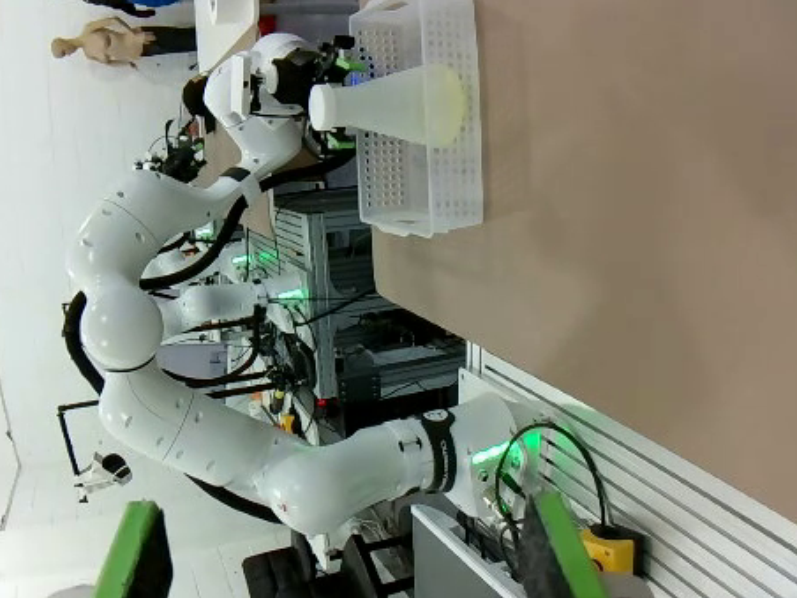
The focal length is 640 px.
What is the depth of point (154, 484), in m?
4.02
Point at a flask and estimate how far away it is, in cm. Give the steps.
Position in the image: (411, 97)
Opposite edges: (309, 105), (468, 105)
Apparent span = 468 - 309 = 159 px
Physical span ≈ 17.9 cm
Distance = focal length × physical span / apparent span = 640 × 17.9 / 159 = 72.1 cm
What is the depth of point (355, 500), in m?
0.83
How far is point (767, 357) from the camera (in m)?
0.38
